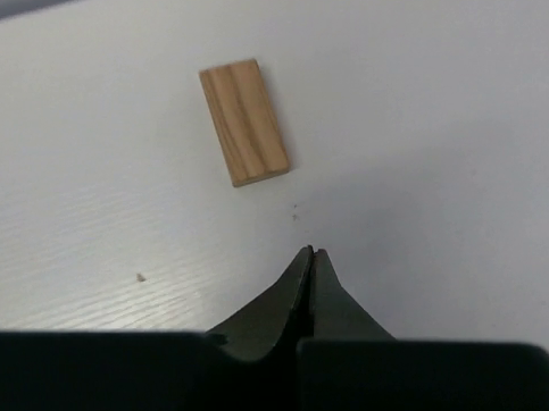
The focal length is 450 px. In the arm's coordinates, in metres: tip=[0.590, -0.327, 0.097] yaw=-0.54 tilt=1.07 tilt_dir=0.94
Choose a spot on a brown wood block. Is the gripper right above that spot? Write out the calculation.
Brown wood block: at (242, 112)
Going straight down, the gripper lands at: (293, 266)
Error right in the picture ≈ -0.028 m
Error up in the picture ≈ 0.074 m
Picture right, in the arm's axes = (cos(yaw), sin(yaw)) = (cos(-0.54), sin(-0.54)) = (0.858, -0.514)
Picture up, in the arm's axes = (-sin(yaw), cos(yaw)) = (0.514, 0.858)
Move = error right × picture right + error up × picture up = -0.028 × (0.858, -0.514) + 0.074 × (0.514, 0.858) = (0.014, 0.078) m
New position = tip + move = (0.590, -0.327) + (0.014, 0.078) = (0.604, -0.249) m
Distance to move = √(0.014² + 0.078²) = 0.079 m
Lined up (within 0.02 m)? 0.079 ≥ 0.02, so no
